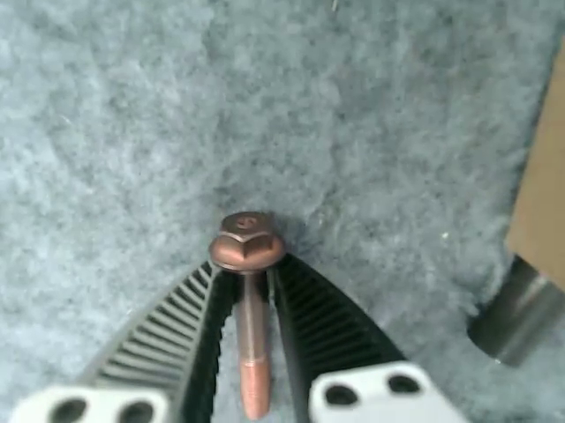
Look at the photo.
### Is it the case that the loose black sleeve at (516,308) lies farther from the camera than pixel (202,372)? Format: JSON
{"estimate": true}

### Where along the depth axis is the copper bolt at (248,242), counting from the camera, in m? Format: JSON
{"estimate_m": 0.104}

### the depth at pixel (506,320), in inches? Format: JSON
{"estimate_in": 4.7}

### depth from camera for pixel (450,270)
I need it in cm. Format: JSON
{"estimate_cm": 12.3}

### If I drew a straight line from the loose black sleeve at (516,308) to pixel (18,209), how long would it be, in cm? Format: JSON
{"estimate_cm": 14.6}

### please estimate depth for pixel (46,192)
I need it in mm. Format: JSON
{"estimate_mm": 111}

